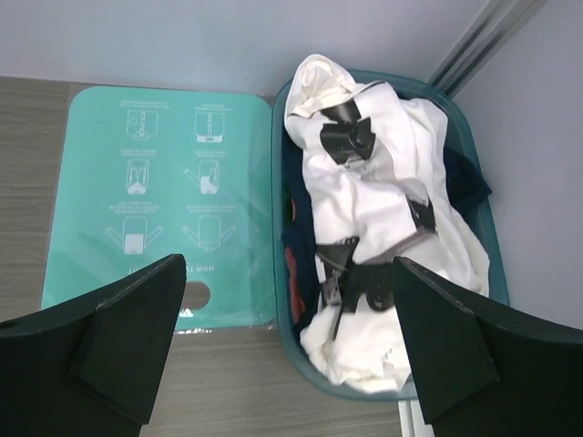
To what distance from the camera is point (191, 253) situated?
0.401 metres

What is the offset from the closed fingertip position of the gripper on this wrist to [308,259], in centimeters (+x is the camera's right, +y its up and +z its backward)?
(1.7, -2.1, -18.3)

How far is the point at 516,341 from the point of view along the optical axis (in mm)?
65

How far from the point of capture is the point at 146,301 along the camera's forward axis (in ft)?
0.356

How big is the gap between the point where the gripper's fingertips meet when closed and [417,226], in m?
0.189

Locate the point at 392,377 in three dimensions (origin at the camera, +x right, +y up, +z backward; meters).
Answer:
(0.084, -0.134, -0.299)

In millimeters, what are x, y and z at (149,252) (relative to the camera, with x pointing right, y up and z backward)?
(-158, -38, -392)

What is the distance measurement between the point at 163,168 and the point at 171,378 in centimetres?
23.3

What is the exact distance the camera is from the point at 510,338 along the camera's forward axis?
67 millimetres

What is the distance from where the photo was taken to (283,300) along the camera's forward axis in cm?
33.4

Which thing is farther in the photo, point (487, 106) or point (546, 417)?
point (487, 106)

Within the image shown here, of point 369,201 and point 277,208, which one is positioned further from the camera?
point 277,208

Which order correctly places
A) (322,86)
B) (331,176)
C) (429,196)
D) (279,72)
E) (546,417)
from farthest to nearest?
(279,72)
(322,86)
(429,196)
(331,176)
(546,417)

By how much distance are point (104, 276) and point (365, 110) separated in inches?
12.91

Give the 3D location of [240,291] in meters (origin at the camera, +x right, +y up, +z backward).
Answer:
(-0.058, -0.082, -0.398)

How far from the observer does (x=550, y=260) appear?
0.334 m

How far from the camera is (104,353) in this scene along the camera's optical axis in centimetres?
8.5

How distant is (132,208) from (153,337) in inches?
12.76

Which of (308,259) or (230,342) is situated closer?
(308,259)

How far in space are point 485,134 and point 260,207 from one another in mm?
279

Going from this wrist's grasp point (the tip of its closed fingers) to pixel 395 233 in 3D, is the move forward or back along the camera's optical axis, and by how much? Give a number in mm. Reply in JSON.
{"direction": "forward", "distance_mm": 151}

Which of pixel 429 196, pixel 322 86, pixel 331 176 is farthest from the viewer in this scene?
pixel 322 86

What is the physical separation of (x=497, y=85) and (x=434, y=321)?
39.1 centimetres

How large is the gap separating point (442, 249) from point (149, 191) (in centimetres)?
32.0

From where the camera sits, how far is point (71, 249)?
1.240ft

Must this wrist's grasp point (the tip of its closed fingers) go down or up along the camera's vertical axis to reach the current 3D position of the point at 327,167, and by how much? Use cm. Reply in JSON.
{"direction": "up", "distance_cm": 6.7}

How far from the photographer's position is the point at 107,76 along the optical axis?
1.443 ft
